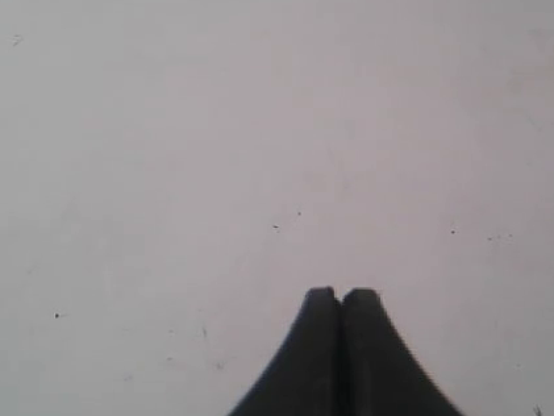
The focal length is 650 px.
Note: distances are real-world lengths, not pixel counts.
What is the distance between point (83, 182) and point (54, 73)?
0.119 meters

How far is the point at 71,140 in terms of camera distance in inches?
15.21

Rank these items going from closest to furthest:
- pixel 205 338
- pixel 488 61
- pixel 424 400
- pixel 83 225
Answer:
pixel 424 400, pixel 205 338, pixel 83 225, pixel 488 61

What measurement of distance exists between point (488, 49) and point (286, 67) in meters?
0.153

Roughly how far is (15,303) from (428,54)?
1.026ft

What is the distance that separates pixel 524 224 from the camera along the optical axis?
0.331 metres

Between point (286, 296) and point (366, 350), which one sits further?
point (286, 296)

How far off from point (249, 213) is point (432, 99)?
15.8 centimetres

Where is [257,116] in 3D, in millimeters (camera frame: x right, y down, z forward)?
(-12, -57, 403)

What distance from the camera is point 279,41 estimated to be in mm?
472

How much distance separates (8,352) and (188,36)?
0.272 metres

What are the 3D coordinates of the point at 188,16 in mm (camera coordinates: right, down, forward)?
(-68, -148, 502)

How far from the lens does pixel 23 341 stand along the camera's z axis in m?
0.285

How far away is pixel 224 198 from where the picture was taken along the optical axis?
34.7cm

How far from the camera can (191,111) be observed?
40.7cm

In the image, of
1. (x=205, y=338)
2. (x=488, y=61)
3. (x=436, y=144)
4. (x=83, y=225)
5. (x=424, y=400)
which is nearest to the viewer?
(x=424, y=400)

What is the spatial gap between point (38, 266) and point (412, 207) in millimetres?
185

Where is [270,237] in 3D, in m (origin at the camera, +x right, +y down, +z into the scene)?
(-0.003, 0.015, 0.326)

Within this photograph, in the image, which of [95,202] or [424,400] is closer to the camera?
[424,400]

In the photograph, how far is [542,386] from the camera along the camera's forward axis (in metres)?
0.263

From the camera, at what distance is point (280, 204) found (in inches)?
13.52

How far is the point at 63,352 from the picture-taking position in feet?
0.920

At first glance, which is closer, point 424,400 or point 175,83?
point 424,400
